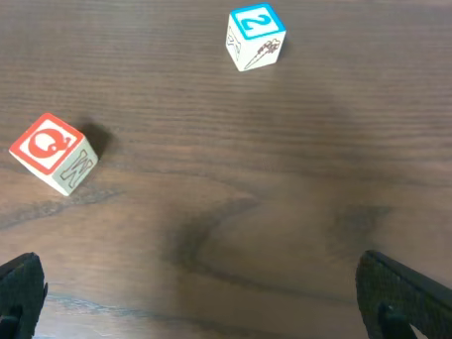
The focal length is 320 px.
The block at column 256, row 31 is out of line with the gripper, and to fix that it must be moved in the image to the left.
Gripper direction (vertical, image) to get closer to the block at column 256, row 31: up.
